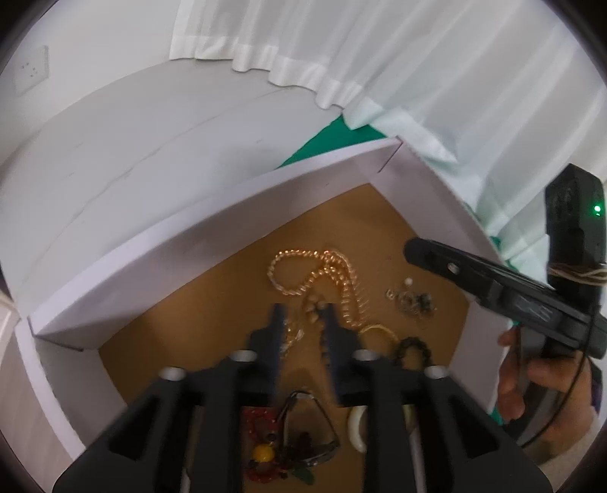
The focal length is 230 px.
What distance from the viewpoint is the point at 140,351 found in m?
0.15

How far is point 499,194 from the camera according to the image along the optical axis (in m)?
0.41

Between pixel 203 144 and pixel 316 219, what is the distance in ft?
0.66

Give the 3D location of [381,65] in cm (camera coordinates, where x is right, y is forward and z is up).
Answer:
(17.0, 35.5, 39.4)

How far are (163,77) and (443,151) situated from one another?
27.26 inches

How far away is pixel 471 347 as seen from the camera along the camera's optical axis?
0.24 metres

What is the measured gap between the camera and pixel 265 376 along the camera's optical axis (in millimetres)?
72

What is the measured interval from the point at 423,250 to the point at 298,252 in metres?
0.14

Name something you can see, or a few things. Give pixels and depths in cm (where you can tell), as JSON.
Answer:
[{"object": "pearl", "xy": [408, 281], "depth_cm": 28.7}, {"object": "open white box", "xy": [213, 242], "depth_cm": 17.1}, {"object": "gold chain", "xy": [336, 277]}, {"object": "white ring", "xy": [357, 425]}, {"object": "dark beaded bracelet", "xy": [415, 344]}, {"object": "white curtain", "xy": [417, 56]}]

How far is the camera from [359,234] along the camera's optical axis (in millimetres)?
299

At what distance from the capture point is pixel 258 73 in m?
0.50

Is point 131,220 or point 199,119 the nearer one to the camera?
point 131,220

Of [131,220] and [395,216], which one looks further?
[395,216]

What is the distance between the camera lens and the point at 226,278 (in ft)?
0.69

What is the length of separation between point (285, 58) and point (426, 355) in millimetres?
655

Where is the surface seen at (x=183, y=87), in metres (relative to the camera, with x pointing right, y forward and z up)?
(-0.256, 0.368, 0.358)

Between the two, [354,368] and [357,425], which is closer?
[354,368]

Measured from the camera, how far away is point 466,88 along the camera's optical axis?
321 millimetres
